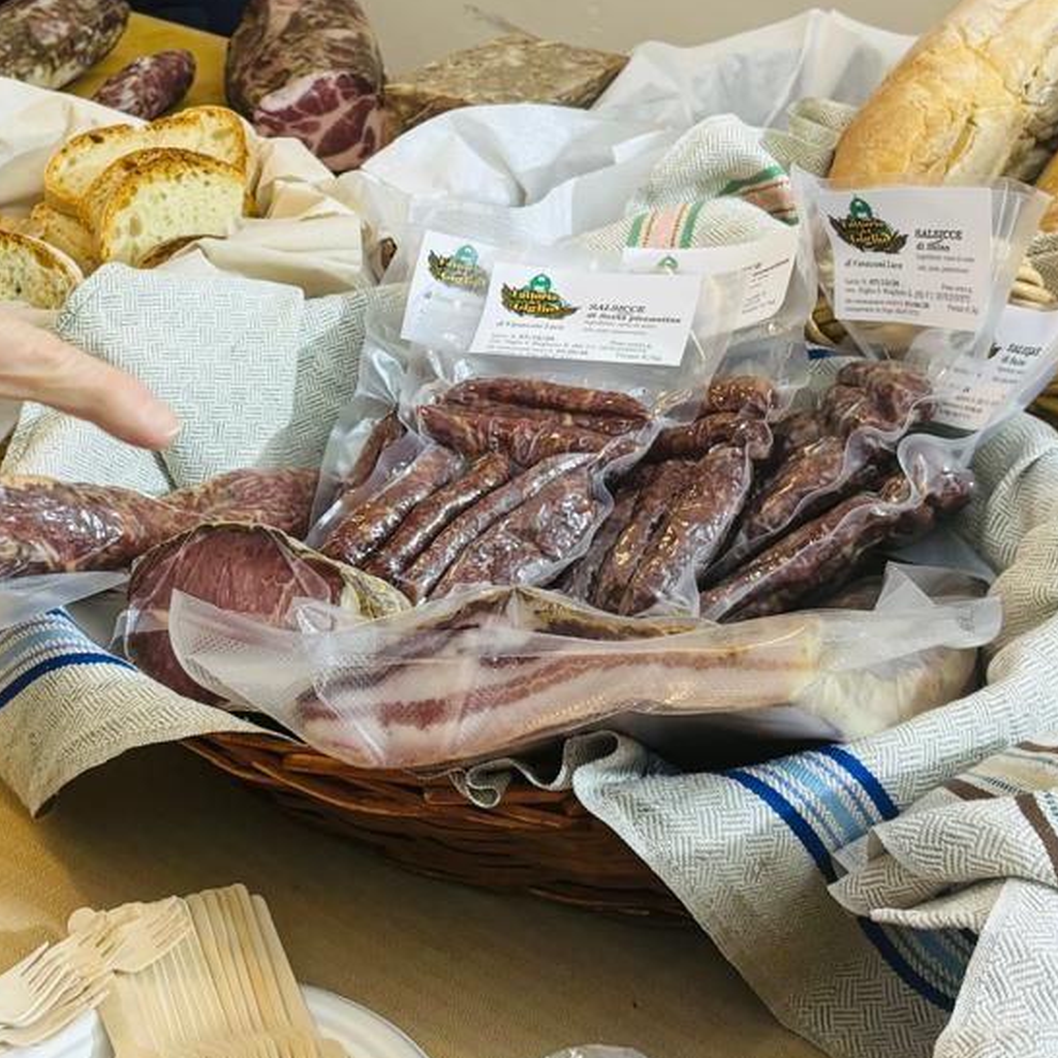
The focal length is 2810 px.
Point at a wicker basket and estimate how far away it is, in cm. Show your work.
Position in the image: (456, 832)
Edge pixels: (194, 750), (684, 911)
Apparent span = √((684 − 194)² + (911 − 750)²) = 516 px
Actual span ≈ 19.2 cm
Distance = focal length × actual span ÷ apparent span = 2810 × 19.2 ÷ 516 = 104.6 cm
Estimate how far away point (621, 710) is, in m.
0.993
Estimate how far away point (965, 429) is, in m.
1.186
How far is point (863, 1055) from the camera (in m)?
1.004
